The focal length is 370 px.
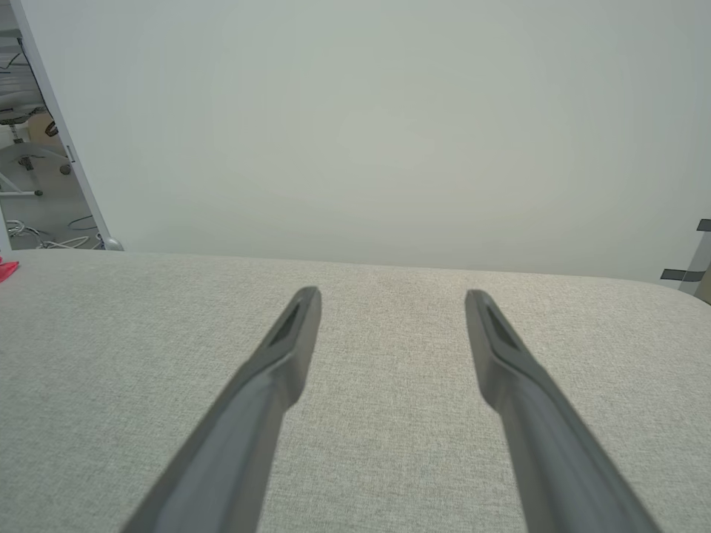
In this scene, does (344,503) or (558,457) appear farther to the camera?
(344,503)

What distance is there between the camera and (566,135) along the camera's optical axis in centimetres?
51.9

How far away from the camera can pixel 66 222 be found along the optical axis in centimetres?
172.2

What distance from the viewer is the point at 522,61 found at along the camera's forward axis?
0.49m

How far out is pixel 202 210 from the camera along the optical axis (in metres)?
0.77

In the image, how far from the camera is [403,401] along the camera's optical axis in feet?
0.90

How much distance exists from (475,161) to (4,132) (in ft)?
9.17

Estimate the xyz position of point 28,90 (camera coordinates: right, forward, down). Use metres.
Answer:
(-1.704, 1.918, -0.918)

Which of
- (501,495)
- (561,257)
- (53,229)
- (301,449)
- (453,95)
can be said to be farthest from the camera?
(53,229)

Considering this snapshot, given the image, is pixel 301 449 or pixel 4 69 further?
pixel 4 69

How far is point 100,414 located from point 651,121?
721 millimetres

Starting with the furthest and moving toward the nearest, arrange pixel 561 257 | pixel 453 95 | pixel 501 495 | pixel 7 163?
pixel 7 163, pixel 561 257, pixel 453 95, pixel 501 495

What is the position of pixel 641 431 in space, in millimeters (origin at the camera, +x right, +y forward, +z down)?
(207, 244, 120)

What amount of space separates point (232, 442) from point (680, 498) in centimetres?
28.7

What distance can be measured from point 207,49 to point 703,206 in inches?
32.66

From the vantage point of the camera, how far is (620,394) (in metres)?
0.27

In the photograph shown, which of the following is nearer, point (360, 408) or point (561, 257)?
point (360, 408)

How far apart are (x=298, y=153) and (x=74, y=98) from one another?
469 mm

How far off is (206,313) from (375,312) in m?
0.18

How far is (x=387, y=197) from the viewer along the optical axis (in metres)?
0.65

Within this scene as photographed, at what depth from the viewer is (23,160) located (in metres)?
2.21

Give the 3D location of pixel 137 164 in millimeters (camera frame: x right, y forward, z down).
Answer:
(-441, 758, -207)

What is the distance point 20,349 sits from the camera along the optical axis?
1.150 ft
